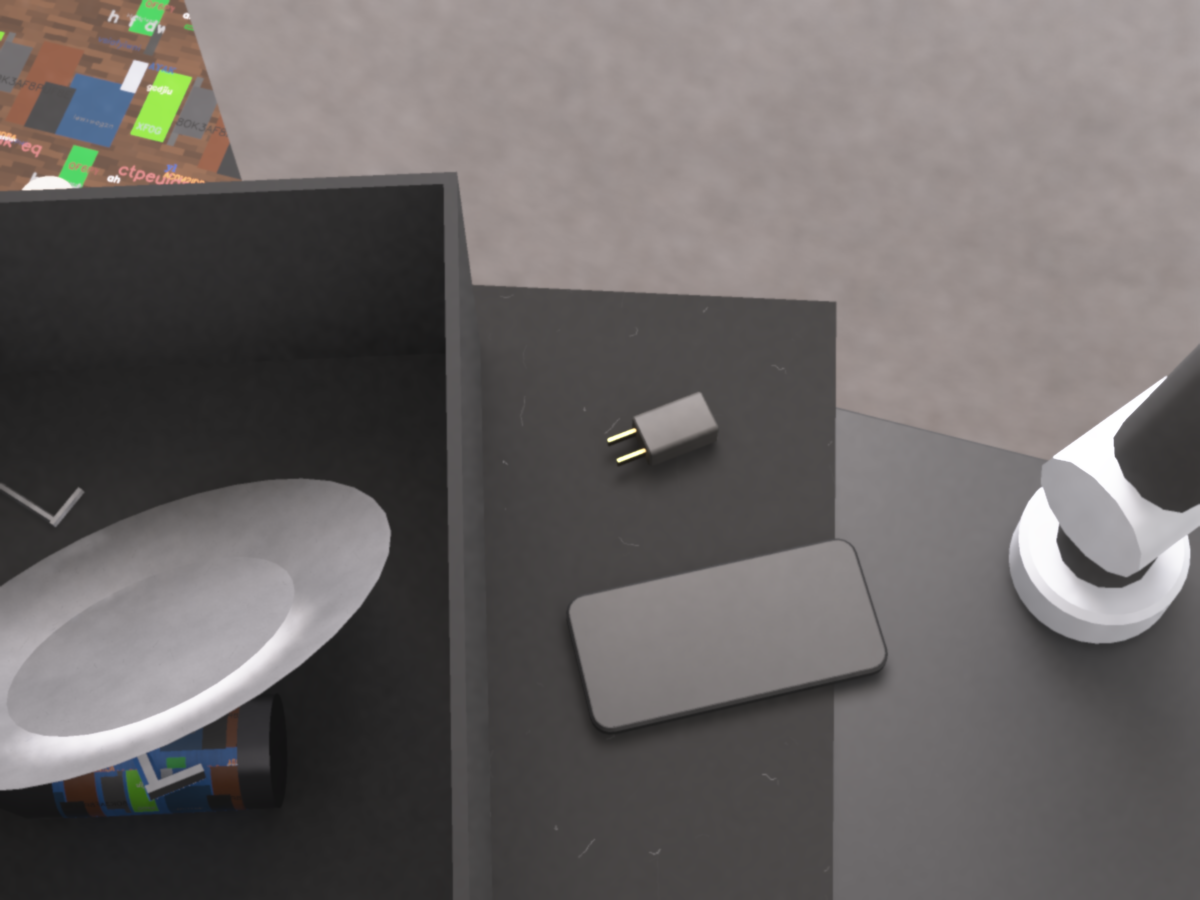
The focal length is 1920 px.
Relative to the camera, the phone at 725,636 sits at a depth of 96.7 centimetres.
The plug at 670,430 lies at roughly 100.6 centimetres from the camera.
As far as I can tell, the plate at 175,620 is 90.9 centimetres from the camera.
